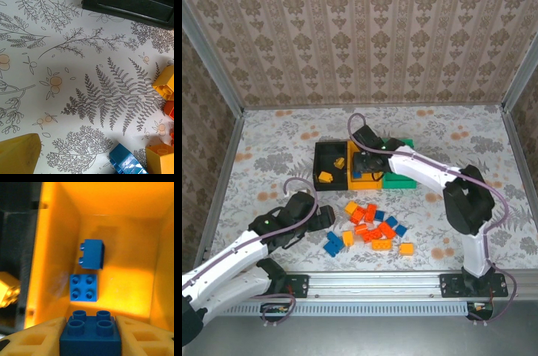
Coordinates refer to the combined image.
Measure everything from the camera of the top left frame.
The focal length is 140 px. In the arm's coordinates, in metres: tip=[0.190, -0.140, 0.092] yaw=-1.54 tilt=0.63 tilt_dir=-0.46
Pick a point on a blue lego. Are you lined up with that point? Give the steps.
Blue lego: at (127, 161)
Spot straight below the gripper: (88, 122)
Offset right in the picture ≈ 0.036 m
Offset up in the picture ≈ -0.040 m
Picture right, in the arm's axes = (cos(yaw), sin(yaw)) = (cos(-1.54), sin(-1.54)) = (0.031, -1.000)
Picture up, in the arm's axes = (-sin(yaw), cos(yaw)) = (1.000, 0.031)
Move = offset right · picture right + offset up · picture up = 0.036 · (0.031, -1.000) + (-0.040) · (1.000, 0.031) = (-0.039, -0.037) m
Target = tip + move = (0.190, -0.140) + (-0.039, -0.037) = (0.151, -0.177) m
Length of the move = √((-0.039)² + (-0.037)²) = 0.054 m
Lined up (within 0.02 m)? 0.054 ≥ 0.02, so no
